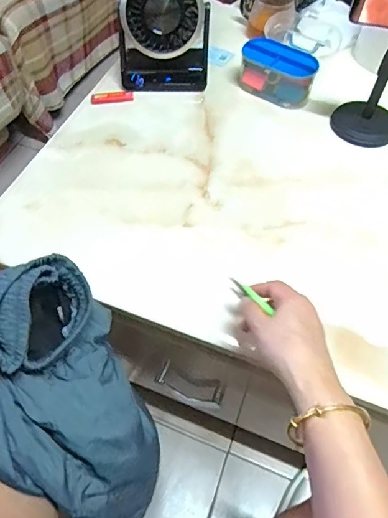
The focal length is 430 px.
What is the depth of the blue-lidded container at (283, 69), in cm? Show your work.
Edge pixels: (241, 49), (314, 78)
Physical span ≈ 14.7 cm
Span in pixels = √((314 − 241)² + (78 − 49)²) = 79 px
Distance = focal length × physical span / span in pixels = 430 × 14.7 / 79 = 80.0 cm
